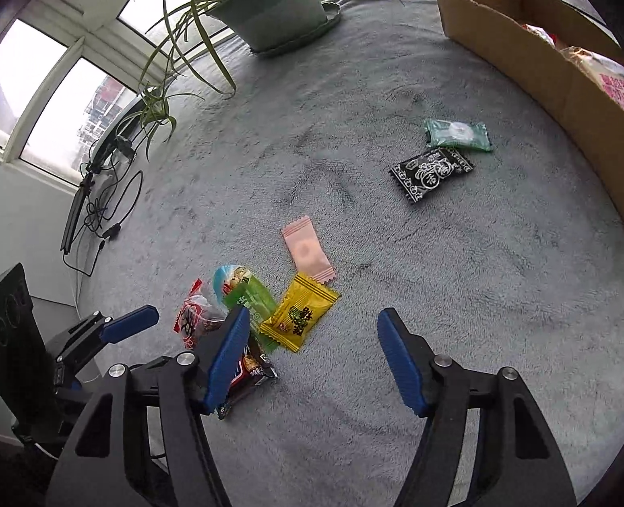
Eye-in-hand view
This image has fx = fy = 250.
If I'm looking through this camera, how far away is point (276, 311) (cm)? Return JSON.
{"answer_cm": 14.4}
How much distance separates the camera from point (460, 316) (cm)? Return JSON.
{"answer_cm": 11.0}
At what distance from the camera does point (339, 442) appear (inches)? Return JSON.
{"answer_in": 4.7}
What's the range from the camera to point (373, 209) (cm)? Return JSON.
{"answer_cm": 14.6}
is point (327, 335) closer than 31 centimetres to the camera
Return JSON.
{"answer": true}
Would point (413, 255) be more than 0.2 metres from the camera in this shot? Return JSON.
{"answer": false}
